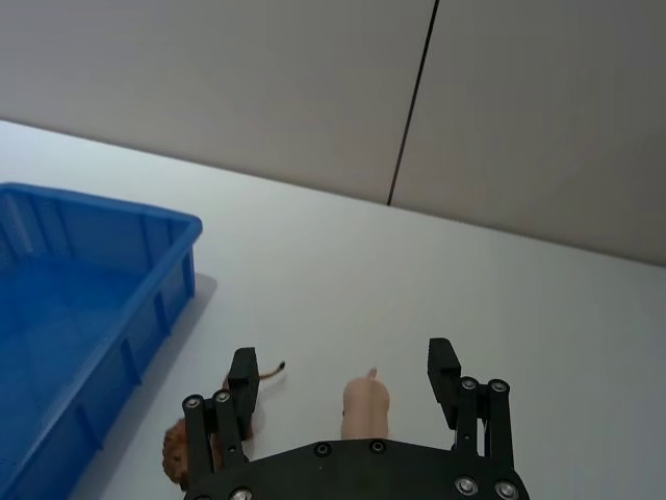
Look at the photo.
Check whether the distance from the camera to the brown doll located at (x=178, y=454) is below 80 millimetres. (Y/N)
N
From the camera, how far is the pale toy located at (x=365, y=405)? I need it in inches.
About 9.6 inches
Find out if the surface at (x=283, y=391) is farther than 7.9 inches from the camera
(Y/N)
Y
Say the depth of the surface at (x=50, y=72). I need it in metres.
About 0.529 metres
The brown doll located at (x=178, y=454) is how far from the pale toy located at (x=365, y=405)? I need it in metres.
About 0.107 metres
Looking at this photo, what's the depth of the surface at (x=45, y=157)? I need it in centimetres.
About 51.5 centimetres
